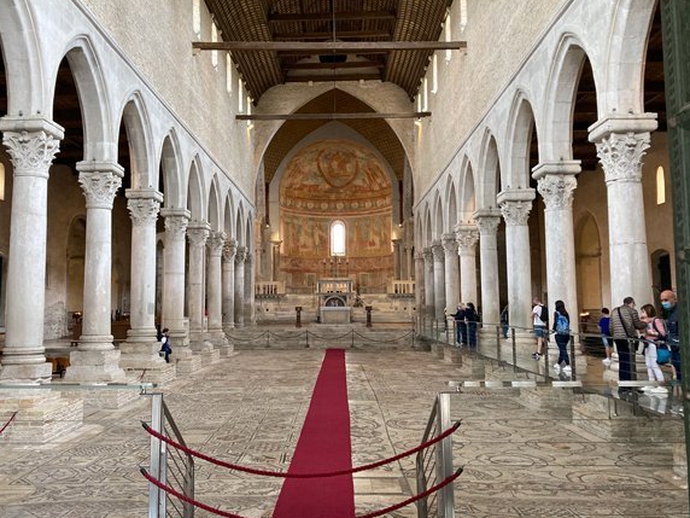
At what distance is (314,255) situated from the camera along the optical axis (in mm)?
46800

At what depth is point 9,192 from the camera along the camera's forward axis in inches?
870

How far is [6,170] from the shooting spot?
22195mm

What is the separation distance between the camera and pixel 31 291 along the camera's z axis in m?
9.46

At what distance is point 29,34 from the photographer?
30.4 feet

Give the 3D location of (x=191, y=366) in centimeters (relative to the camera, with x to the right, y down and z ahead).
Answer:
(-408, 284, 1705)

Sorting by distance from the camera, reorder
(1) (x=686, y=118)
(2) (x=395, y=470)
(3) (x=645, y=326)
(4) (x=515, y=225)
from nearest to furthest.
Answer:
(1) (x=686, y=118), (2) (x=395, y=470), (3) (x=645, y=326), (4) (x=515, y=225)

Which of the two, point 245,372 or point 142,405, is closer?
point 142,405

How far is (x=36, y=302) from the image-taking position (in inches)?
375

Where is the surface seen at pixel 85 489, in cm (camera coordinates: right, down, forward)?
(-249, 221, 616)

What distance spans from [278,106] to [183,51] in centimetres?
1499

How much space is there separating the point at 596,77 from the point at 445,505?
846 cm

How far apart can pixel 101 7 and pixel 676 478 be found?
11.8 meters

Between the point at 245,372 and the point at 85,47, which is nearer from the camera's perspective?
the point at 85,47

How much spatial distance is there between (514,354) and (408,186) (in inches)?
1185

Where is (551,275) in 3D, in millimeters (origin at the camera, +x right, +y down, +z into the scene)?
(4143, 334, 13121)

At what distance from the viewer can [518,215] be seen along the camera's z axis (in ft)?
52.7

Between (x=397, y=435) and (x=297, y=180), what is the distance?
3836cm

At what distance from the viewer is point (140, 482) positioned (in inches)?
253

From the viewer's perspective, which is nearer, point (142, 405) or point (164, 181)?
point (142, 405)

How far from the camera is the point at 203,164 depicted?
21.7 meters

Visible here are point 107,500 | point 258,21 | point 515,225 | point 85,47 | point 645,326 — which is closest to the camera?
point 107,500

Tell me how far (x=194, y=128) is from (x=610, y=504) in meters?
17.3
